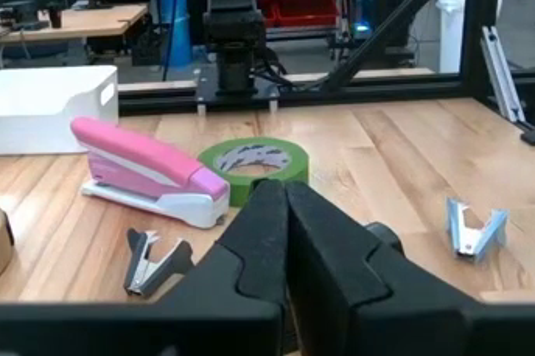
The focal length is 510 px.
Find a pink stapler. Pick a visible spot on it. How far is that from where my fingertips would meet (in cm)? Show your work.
Where the fingertips would meet: at (287, 208), depth ≈ 11.0 cm
Pink stapler: at (151, 178), depth ≈ 47.3 cm
Ahead = object depth - fingertip depth = 47.3 - 11.0 = 36.3 cm
Right of the fingertips ≈ -9.4 cm
Down from the fingertips ≈ 3.5 cm
Total distance = sqrt(ahead^2 + right^2 + down^2) = sqrt(36.3^2 + (-9.4)^2 + 3.5^2) = 37.7 cm
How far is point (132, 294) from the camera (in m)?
0.373
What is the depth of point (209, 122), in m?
0.724
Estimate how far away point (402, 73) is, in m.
0.849
